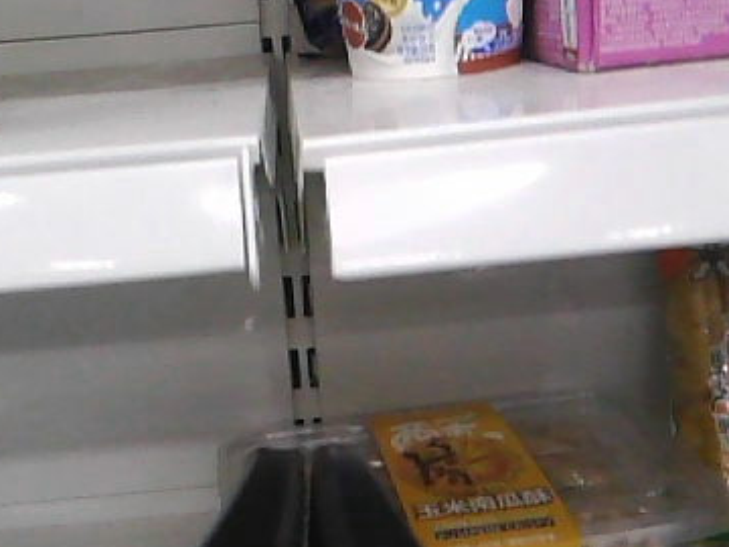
1. I'd like the distance from the camera to the point at (450,460). Answer in centimeters. A rough figure will do. Write numbers in words.
Fifty-one centimetres
2. Find the distance between the point at (699,7) and the camera. Answer in centimeters. A rough figure will do. Write numbers in words.
Thirty-two centimetres
3. Okay, the point at (171,329) versus the point at (657,505): which one's closer to the camera?
The point at (657,505)
4. Identify whichever of the point at (100,233) and the point at (75,452) lies farther from the camera.
The point at (75,452)
5. How far do you reckon the point at (657,505) is from the point at (100,233) in centimeters? A rough figure will do. Write numbers in words.
Thirty-two centimetres
